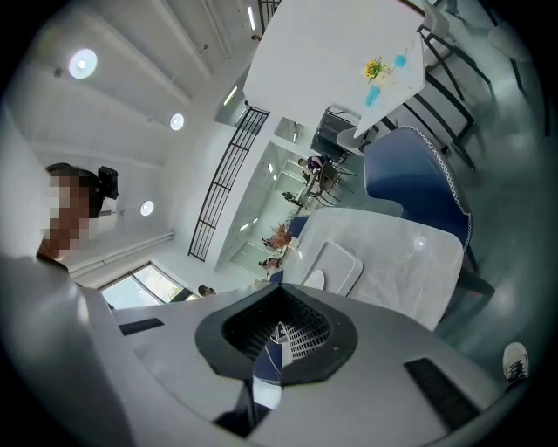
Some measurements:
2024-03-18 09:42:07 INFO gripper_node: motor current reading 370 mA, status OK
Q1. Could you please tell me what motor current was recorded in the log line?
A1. The recorded motor current was 370 mA.

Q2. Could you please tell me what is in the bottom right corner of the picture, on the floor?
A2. A shoe.

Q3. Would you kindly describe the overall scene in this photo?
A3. This is a tilted fisheye view of a bright indoor space with white walls and a high ceiling, and it looks like a dining area or cafe. There are pale tables and chairs, with some people in the background. Part of a gripper or device fills the lower part of the view, and a person with a blurred face is at the left.

Q4. Is the distance from the camera to the spot at (x=336, y=290) smaller than the distance from the camera to the spot at (x=229, y=141)?
A4. yep

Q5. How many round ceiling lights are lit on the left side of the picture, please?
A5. Three.

